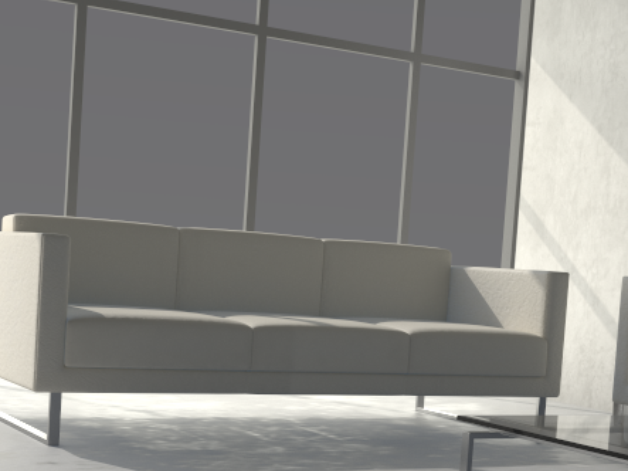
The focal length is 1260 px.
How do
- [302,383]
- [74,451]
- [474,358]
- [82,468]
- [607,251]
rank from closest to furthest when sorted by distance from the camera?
[82,468] < [74,451] < [302,383] < [474,358] < [607,251]

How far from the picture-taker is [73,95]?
20.2 ft

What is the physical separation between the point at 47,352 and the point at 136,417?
0.82 m

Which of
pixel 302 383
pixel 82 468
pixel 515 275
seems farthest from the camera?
pixel 515 275

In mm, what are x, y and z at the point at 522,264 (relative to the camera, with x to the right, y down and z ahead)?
(1016, 143, 6118)

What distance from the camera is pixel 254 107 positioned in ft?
21.7

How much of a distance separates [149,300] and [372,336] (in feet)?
2.62

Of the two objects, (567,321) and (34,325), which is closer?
(34,325)

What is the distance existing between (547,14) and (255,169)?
1667mm

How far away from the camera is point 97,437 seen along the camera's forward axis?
12.2ft

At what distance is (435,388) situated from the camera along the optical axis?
411 centimetres

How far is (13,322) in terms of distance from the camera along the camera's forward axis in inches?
144

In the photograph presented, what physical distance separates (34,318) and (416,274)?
173 centimetres

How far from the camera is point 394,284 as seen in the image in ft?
15.5

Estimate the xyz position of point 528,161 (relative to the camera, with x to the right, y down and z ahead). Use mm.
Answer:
(1041, -358, 6144)

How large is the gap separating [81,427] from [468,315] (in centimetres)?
158

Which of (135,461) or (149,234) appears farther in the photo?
(149,234)

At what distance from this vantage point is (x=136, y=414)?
14.1 ft

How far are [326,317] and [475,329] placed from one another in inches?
24.8

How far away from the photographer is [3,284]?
3.78m

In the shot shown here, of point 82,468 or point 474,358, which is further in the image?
point 474,358

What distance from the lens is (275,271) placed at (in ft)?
14.7

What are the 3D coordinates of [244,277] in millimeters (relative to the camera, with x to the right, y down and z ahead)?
(-243, 149, 4425)
